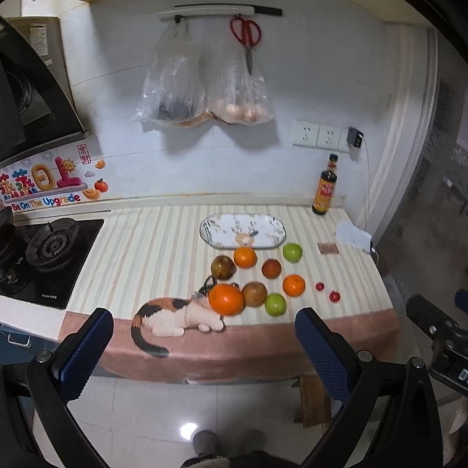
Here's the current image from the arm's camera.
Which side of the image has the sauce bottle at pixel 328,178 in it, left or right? Right.
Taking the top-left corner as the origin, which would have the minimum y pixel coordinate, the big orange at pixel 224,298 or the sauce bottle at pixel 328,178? The sauce bottle.
